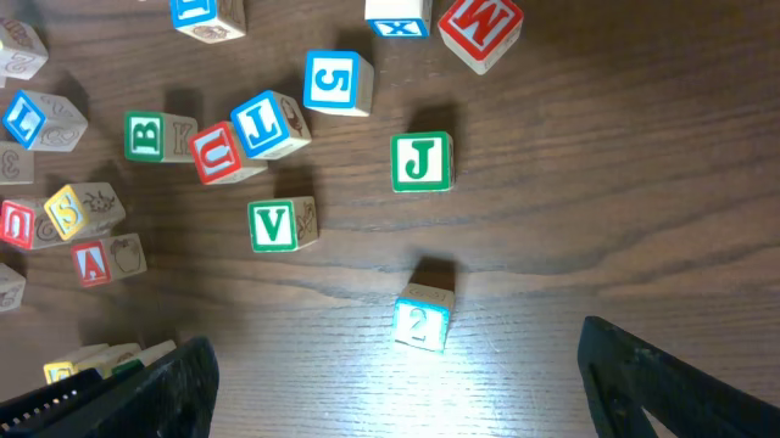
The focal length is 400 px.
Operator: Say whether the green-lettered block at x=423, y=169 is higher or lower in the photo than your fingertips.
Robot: In the photo, the green-lettered block at x=423, y=169 appears higher than the fingertips.
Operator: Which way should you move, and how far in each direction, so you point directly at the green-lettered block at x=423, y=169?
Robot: 1.9 centimetres right and 0.9 centimetres up, then it's aligned.
